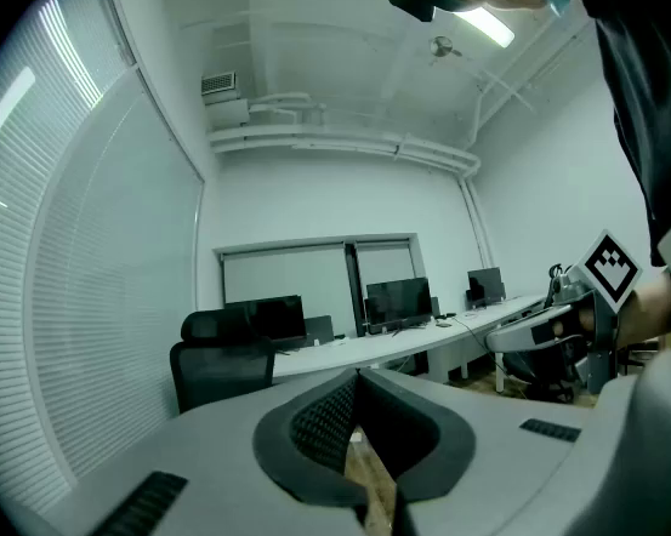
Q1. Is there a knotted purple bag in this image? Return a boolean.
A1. false

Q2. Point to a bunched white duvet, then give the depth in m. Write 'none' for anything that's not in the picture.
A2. none

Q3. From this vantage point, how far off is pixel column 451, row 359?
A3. 1.81 metres

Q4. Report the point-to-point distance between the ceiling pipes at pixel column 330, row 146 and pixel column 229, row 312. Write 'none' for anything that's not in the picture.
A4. 2.10 metres

